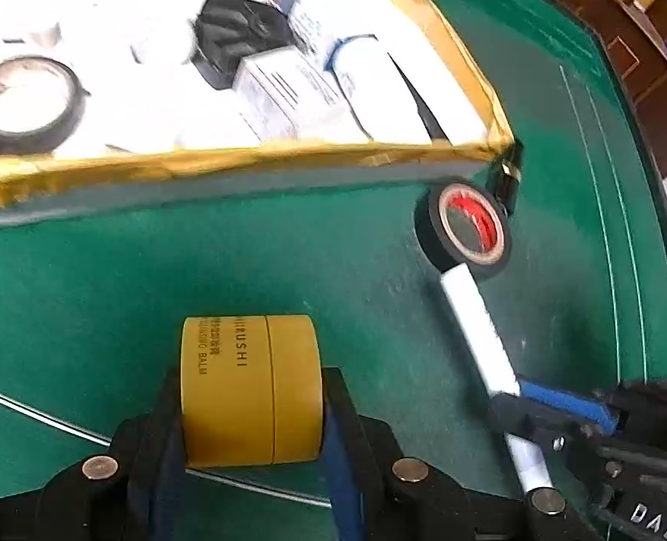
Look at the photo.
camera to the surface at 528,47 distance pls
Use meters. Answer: ~0.439 meters
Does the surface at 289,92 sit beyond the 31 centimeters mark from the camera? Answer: no
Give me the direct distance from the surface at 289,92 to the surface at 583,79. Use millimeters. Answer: ~454 millimeters
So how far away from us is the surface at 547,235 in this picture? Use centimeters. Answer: ~30.9 centimeters
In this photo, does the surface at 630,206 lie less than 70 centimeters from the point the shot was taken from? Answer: yes
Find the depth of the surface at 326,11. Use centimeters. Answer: ~24.6 centimeters
